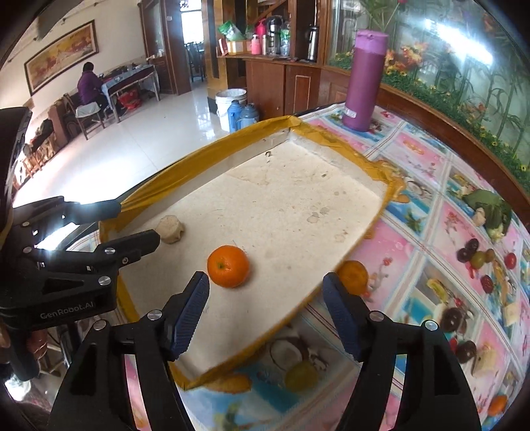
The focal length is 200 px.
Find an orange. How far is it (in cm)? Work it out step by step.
Location: (228, 266)
Endpoints: (206, 265), (250, 268)
Apparent size = sqrt((250 - 206)^2 + (268 - 265)^2) = 44 px
Physical size: about 3.7 cm
Distance = focal length * physical size / apparent size = 200 * 3.7 / 44 = 16.8 cm
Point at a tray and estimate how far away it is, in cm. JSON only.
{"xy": [212, 149], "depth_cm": 23.0}
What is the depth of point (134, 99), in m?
2.737
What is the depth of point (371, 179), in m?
0.230
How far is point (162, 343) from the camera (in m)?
0.061
